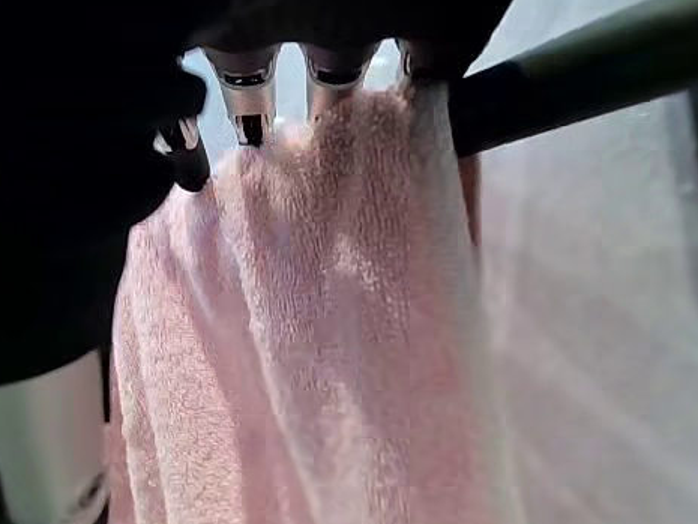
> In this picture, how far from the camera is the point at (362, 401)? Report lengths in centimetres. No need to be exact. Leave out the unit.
12
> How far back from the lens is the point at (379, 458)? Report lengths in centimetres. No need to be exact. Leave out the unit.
12
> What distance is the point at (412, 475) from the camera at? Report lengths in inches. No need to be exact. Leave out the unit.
5
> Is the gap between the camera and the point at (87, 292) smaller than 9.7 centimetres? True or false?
true
